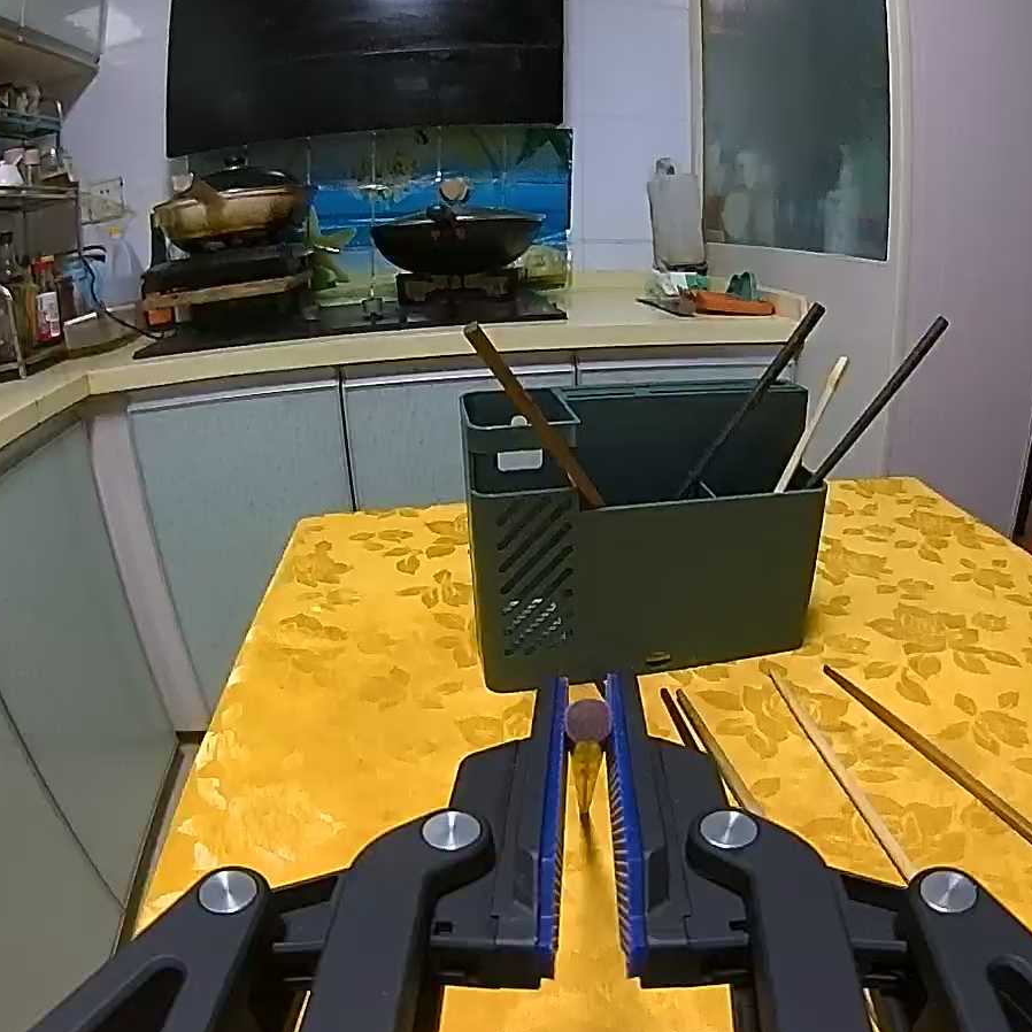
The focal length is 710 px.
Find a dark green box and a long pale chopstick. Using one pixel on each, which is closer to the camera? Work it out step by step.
Dark green box: at (651, 580), depth ≈ 40.3 cm
Long pale chopstick: at (952, 767), depth ≈ 33.5 cm
Compare the depths: 33.5 < 40.3
Closer: long pale chopstick
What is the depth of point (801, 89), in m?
1.009
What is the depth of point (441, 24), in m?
1.172
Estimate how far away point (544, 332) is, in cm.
105.8
